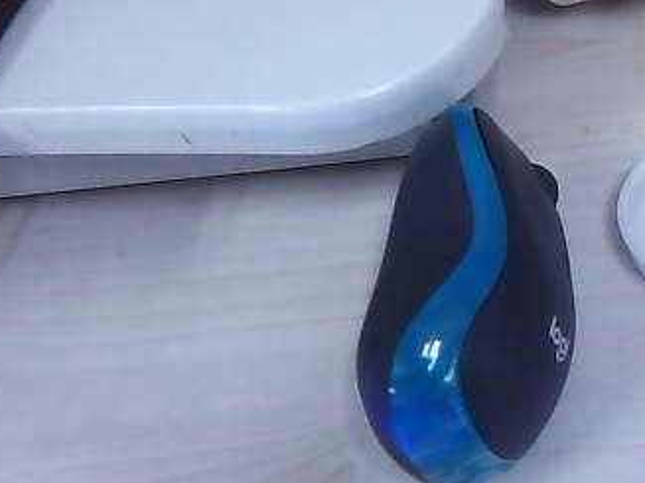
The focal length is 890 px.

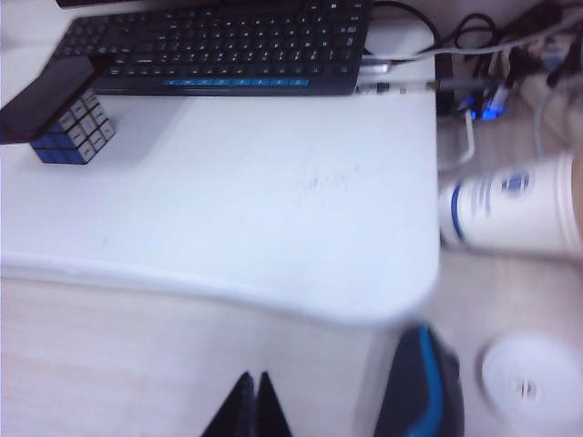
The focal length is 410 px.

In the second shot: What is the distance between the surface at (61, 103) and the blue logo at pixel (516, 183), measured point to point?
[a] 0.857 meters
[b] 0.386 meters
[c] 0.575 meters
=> [b] 0.386 meters
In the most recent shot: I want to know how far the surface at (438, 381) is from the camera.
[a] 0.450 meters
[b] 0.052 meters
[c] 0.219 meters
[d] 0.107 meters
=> [c] 0.219 meters
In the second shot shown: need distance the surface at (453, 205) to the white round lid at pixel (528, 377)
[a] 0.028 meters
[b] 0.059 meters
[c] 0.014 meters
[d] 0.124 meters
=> [d] 0.124 meters
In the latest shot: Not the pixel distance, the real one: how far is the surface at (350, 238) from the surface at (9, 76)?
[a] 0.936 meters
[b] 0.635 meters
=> [b] 0.635 meters
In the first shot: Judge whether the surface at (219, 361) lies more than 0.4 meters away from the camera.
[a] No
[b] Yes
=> [a] No
